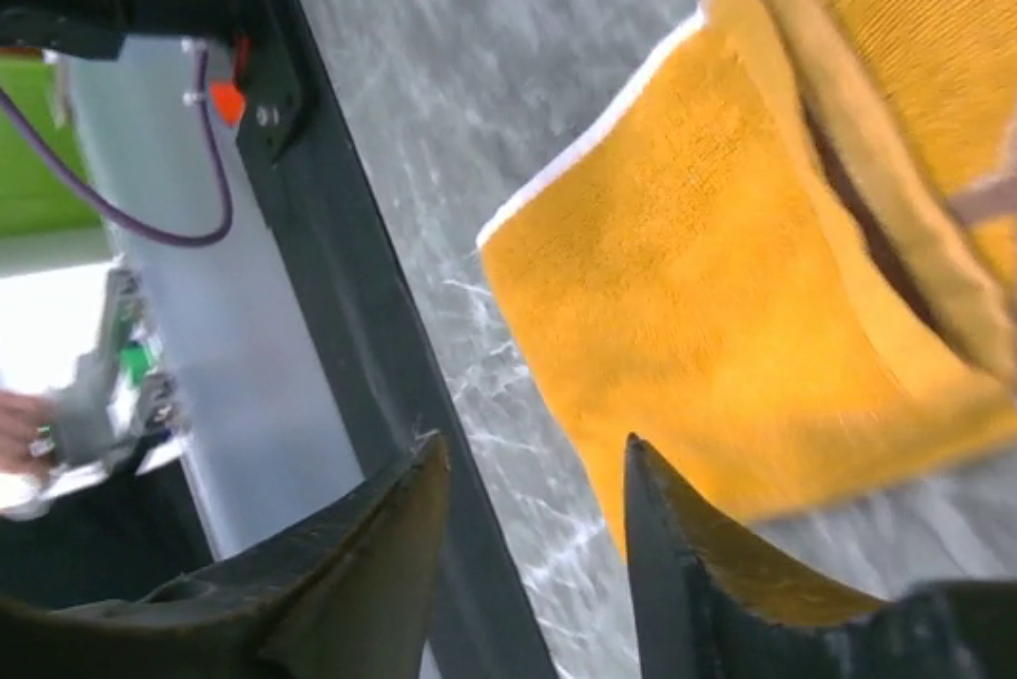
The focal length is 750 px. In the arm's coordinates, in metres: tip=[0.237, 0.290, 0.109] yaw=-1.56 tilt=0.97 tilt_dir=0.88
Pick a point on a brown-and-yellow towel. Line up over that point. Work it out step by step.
Brown-and-yellow towel: pixel (841, 252)
Going straight down, the gripper lands at: (763, 371)
Offset right in the picture: about 0.018 m
Offset up in the picture: about 0.034 m
Picture right, in the arm's axes = (cos(yaw), sin(yaw)) = (cos(-1.56), sin(-1.56)) = (0.011, -1.000)
Picture up, in the arm's axes = (-sin(yaw), cos(yaw)) = (1.000, 0.011)
Move = offset right * picture right + offset up * picture up = 0.018 * (0.011, -1.000) + 0.034 * (1.000, 0.011) = (0.034, -0.018) m
Goal = tip + move = (0.237, 0.290) + (0.034, -0.018) = (0.271, 0.272) m
Distance to move = sqrt(0.034^2 + (-0.018)^2) = 0.038 m
Already lined up (within 0.02 m)? 0.038 >= 0.02, so no
